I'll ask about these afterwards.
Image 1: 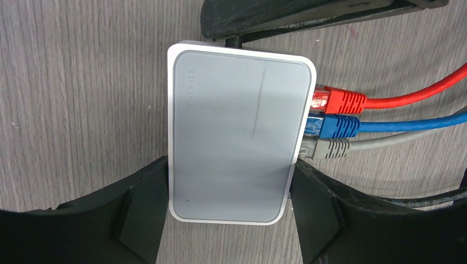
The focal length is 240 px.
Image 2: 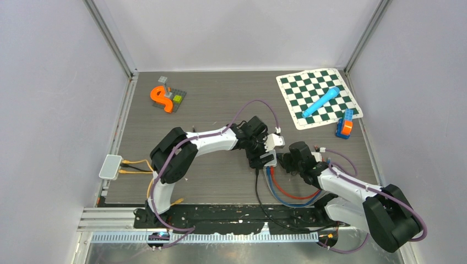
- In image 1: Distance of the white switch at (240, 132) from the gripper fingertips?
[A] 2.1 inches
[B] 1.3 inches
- B
